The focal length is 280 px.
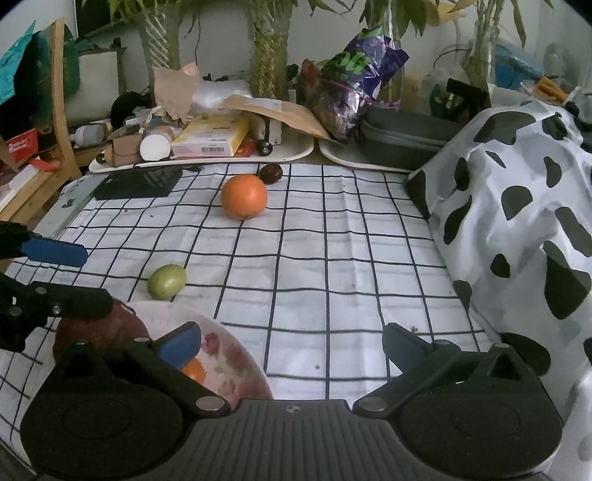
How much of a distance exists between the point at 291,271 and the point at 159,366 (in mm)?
195

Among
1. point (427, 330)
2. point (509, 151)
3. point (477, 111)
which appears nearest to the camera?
point (427, 330)

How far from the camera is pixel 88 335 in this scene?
124 millimetres

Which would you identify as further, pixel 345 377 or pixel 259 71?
pixel 259 71

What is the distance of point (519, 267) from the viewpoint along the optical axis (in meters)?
0.203

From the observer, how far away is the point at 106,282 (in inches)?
9.65

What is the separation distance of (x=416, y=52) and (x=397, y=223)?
2.858 feet

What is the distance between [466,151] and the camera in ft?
0.893

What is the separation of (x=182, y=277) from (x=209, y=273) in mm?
31

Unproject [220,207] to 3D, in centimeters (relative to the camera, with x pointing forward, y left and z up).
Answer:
(32.9, 8.9, 6.1)

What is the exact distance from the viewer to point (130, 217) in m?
0.321

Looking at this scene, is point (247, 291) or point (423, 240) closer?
point (247, 291)

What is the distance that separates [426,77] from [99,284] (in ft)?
2.228

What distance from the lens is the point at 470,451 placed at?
0.114 ft

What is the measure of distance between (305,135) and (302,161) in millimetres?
84

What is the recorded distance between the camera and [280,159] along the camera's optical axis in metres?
0.382

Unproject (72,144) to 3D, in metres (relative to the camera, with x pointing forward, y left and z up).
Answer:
(0.673, 0.770, 0.393)

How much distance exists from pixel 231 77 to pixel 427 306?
2.998 ft

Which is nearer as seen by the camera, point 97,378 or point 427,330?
point 97,378

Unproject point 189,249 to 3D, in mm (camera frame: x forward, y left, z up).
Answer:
(280, 110, 9)

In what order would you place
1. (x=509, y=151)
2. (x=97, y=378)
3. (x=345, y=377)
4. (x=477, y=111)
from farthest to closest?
(x=477, y=111)
(x=509, y=151)
(x=345, y=377)
(x=97, y=378)

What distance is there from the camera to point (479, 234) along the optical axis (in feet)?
0.794

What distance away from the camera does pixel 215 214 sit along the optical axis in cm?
31.9
